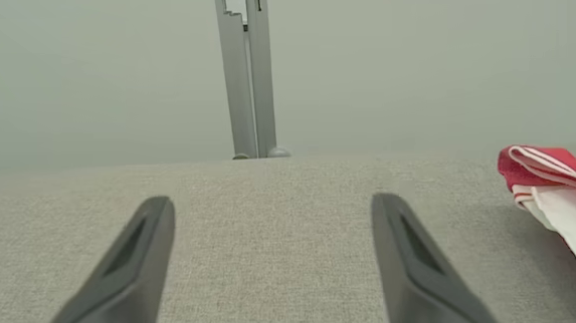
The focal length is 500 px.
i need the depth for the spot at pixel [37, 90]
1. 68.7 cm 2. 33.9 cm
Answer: 1.
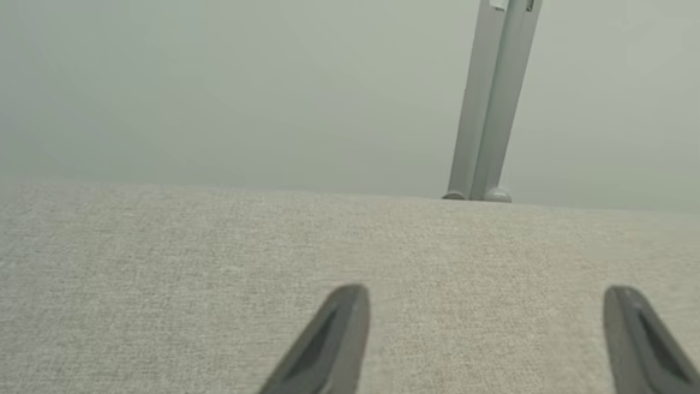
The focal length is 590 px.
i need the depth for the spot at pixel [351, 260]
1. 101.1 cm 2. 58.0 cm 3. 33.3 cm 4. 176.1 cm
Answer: 3.
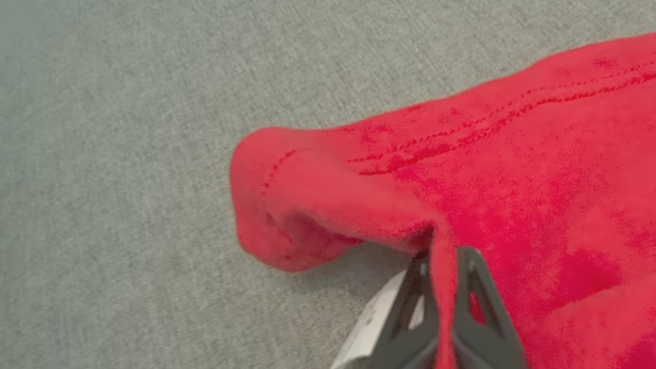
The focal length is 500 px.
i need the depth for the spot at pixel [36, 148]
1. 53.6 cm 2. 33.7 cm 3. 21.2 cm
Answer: 3.
